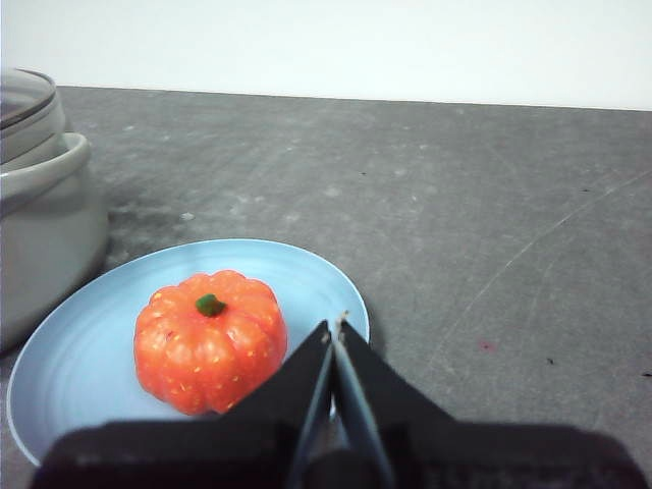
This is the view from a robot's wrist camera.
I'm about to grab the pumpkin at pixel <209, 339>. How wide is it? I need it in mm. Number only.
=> 77
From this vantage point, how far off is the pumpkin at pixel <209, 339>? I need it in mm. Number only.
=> 224
